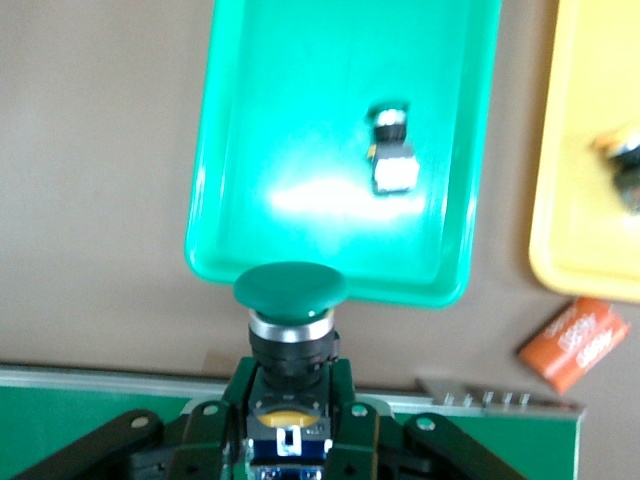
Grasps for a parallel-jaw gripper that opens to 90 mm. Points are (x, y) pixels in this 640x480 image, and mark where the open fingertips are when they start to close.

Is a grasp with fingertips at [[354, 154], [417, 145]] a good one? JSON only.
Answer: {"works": true}

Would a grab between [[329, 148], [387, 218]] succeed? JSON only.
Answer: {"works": false, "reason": "slips"}

